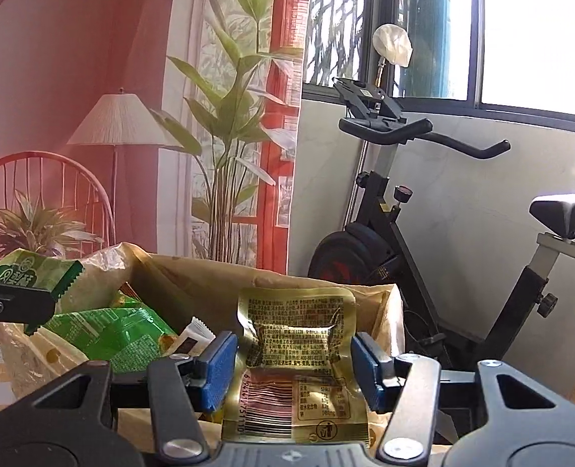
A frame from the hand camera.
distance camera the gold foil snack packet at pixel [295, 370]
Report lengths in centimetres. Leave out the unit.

12.9

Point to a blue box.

no blue box in this image

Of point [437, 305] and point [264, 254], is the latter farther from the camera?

no

